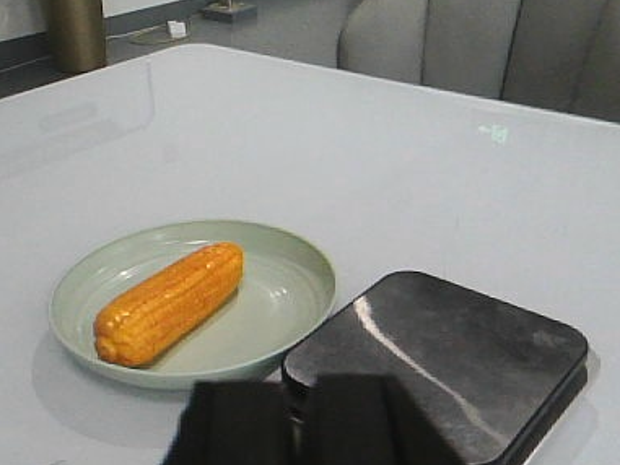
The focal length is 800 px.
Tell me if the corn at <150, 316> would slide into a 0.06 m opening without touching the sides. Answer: Yes
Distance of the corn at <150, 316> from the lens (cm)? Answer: 50.0 cm, roughly.
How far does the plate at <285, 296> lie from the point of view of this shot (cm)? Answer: Roughly 57.3 cm.
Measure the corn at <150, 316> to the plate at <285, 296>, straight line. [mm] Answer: Around 113 mm.
